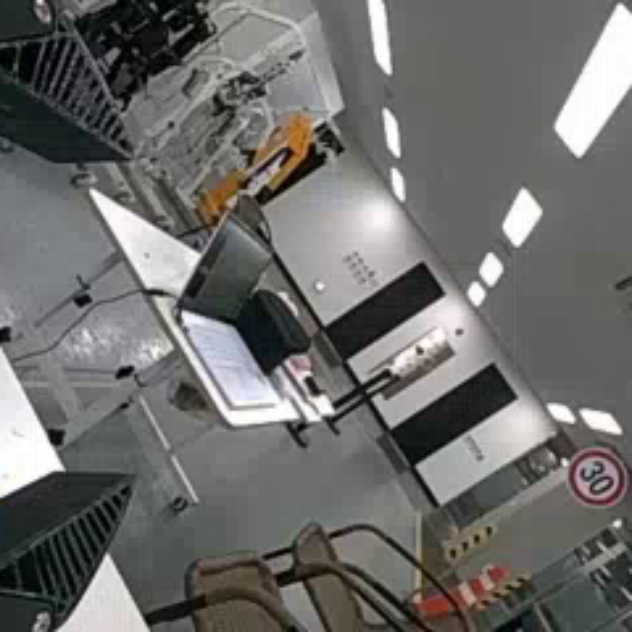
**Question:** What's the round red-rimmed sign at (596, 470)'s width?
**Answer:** Approx. 46.4 cm

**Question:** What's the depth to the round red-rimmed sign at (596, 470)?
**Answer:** Approx. 451.2 cm

